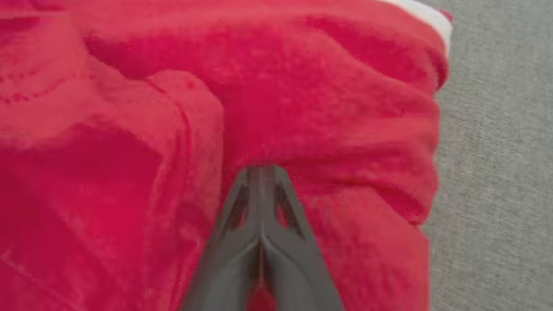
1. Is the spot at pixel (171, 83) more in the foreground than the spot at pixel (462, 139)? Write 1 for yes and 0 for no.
1
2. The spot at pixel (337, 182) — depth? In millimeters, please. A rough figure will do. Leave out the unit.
116
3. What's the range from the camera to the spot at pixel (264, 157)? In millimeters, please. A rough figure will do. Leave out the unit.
115
